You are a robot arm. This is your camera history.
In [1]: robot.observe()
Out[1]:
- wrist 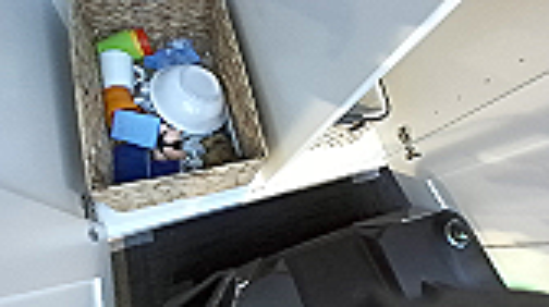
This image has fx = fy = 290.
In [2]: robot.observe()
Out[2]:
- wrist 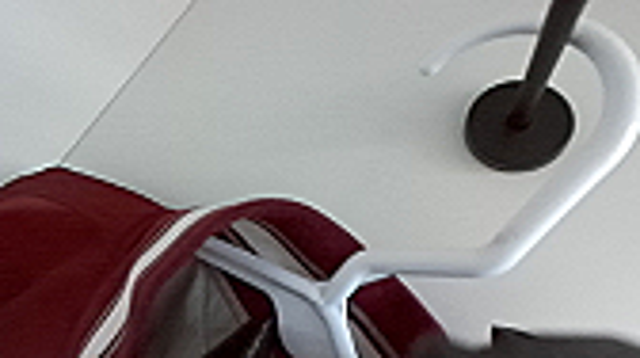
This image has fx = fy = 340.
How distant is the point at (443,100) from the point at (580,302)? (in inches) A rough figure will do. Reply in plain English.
The point at (580,302) and the point at (443,100) are 4 in apart.
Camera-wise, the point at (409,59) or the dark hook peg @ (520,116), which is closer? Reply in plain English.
Measured from the camera, the closer of the point at (409,59) and the dark hook peg @ (520,116) is the dark hook peg @ (520,116).
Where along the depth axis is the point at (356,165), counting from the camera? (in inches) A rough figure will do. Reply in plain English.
From where the picture was taken, the point at (356,165) is about 8 in away.
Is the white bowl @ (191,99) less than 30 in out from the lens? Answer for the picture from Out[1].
yes
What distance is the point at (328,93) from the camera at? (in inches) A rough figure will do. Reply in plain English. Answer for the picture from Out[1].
The camera sees the point at (328,93) at a depth of 15 in.
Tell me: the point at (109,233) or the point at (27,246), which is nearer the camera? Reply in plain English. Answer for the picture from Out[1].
Measured from the camera, the closer of the point at (109,233) and the point at (27,246) is the point at (27,246).
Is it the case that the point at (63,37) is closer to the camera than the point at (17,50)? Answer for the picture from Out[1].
no
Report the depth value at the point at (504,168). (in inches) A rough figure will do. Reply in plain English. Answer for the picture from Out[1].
The point at (504,168) sits 24 in from the camera.
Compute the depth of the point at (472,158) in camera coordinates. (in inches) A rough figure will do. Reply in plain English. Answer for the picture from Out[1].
The estimated depth of the point at (472,158) from the camera is 26 in.
